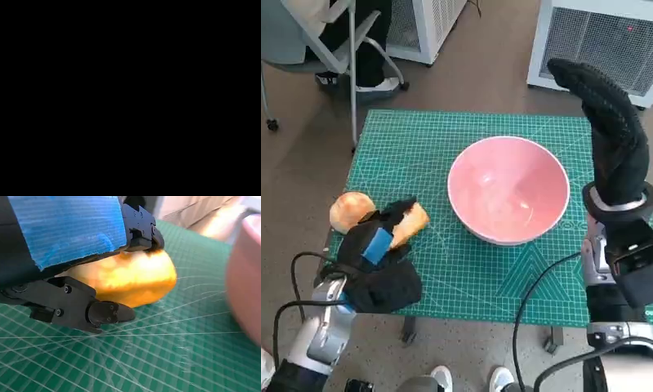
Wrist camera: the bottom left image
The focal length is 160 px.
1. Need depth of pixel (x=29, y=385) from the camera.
Approximately 4.4 in.
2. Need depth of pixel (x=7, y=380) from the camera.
Approximately 4.4 in.
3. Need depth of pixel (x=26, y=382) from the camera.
Approximately 4.4 in.
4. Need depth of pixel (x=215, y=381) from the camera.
Approximately 5.5 in.
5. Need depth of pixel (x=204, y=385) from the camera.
Approximately 5.3 in.
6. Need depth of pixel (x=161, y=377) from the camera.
Approximately 5.2 in.
